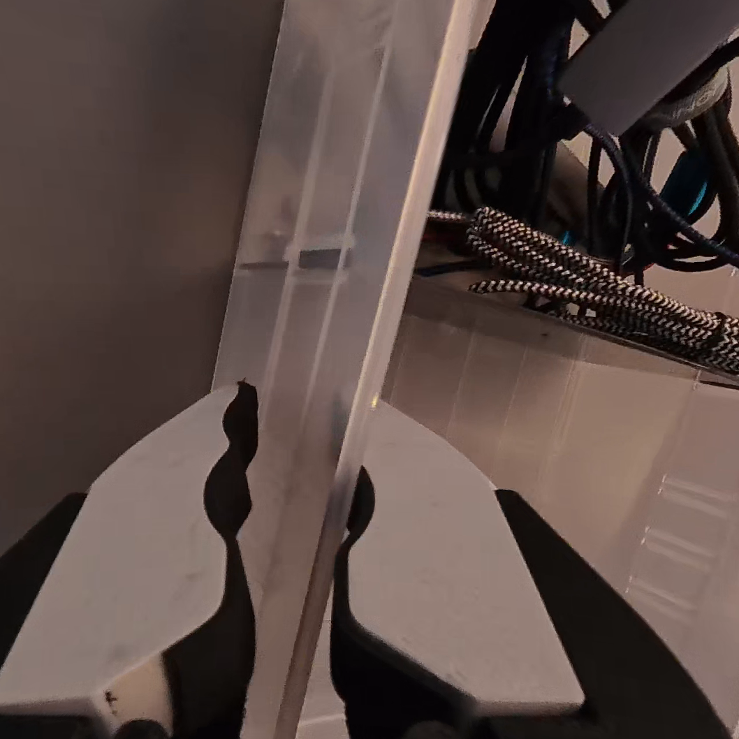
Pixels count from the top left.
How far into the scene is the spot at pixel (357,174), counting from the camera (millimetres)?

121 mm

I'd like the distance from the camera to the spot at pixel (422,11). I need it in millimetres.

111 mm

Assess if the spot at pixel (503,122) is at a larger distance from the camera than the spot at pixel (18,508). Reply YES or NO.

YES

